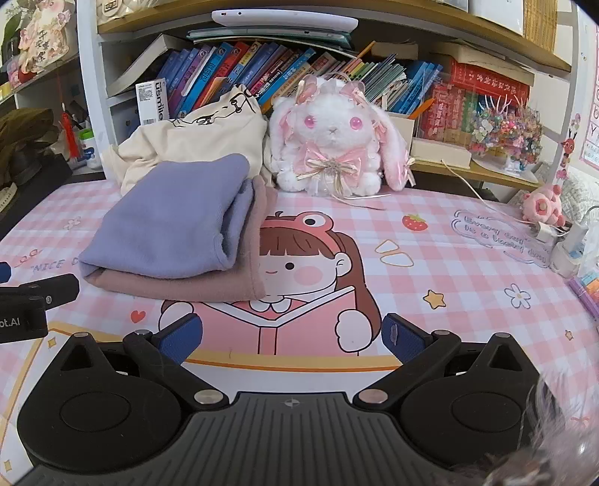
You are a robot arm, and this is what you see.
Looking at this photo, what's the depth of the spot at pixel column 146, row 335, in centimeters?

8.5 centimeters

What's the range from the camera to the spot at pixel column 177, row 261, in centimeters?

23.2 centimeters

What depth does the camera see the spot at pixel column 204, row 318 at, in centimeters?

24.1 centimeters

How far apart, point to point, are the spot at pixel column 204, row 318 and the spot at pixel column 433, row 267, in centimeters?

25.3 centimeters

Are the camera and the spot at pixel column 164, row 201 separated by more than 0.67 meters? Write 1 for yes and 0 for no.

0

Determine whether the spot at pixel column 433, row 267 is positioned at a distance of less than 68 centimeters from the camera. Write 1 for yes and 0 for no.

1

